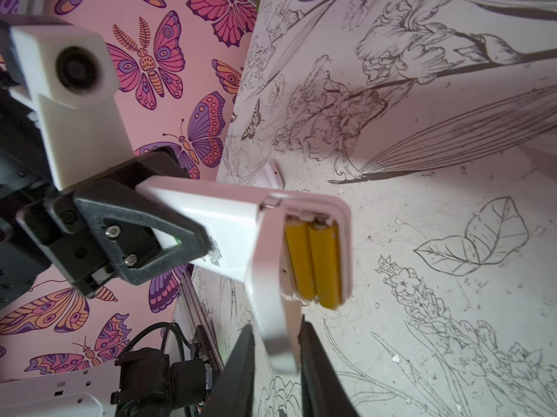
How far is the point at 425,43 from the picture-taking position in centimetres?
20.6

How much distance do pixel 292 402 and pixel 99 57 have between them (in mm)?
334

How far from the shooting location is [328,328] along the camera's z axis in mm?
243

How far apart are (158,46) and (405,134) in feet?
1.90

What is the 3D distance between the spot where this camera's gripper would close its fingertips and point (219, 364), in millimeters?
401

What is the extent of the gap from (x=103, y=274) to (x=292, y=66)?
37.2cm

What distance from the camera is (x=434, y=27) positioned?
0.20 metres

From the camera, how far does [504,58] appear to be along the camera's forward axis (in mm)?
159

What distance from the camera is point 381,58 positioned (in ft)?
0.79

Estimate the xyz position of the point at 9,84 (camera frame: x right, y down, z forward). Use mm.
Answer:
(-150, -65, 128)

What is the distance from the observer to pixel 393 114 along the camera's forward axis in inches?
8.69

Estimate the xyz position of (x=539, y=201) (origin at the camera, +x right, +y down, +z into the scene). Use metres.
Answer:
(0.150, -0.004, 0.137)

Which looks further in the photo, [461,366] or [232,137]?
[232,137]

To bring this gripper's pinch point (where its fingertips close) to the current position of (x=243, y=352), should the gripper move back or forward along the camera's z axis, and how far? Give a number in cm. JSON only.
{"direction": "back", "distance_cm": 1.8}

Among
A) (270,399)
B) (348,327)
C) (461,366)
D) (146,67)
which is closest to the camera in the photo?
(461,366)

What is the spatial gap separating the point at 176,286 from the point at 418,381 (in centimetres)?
66.1

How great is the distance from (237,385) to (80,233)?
13.5cm

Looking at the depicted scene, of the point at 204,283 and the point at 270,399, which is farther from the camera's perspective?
the point at 204,283

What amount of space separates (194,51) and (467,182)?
0.63 meters

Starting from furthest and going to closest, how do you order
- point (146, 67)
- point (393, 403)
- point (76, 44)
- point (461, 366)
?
point (146, 67) > point (393, 403) > point (461, 366) > point (76, 44)

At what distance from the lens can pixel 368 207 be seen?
22.7 centimetres

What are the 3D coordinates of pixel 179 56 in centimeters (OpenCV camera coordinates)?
(-23.8, -34.3, 55.4)

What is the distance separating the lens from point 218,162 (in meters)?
0.66

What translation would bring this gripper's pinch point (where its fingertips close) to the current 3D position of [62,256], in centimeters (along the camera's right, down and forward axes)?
(-12.4, -2.2, 4.1)

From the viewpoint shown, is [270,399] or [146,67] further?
[146,67]

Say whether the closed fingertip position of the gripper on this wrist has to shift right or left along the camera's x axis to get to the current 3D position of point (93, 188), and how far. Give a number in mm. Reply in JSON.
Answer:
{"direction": "left", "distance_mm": 102}

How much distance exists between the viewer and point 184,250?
0.418 feet
